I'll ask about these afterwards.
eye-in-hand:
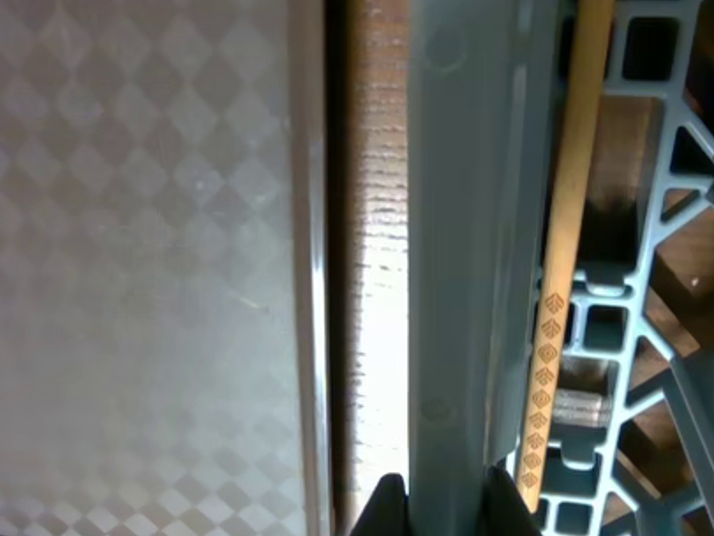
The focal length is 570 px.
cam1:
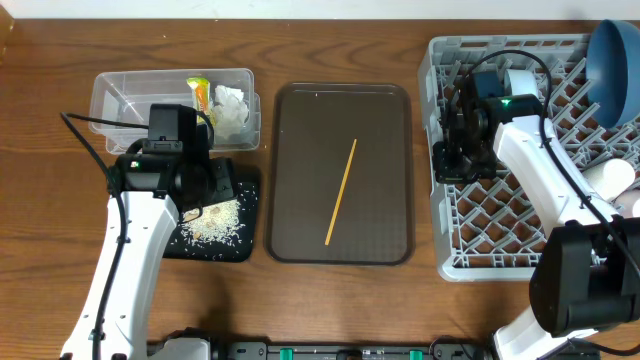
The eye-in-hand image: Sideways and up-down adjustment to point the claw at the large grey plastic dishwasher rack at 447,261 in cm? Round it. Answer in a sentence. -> The move is 0 centimetres right and 5 centimetres up.
